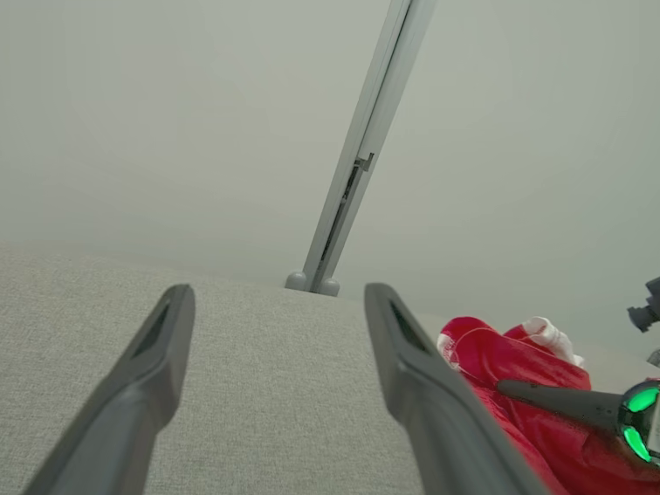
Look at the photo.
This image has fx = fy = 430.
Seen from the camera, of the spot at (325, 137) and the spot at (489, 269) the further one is the spot at (489, 269).
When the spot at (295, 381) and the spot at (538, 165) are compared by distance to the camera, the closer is the spot at (295, 381).
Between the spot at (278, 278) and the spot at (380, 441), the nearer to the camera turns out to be the spot at (380, 441).
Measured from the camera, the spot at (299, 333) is 421 millimetres away.
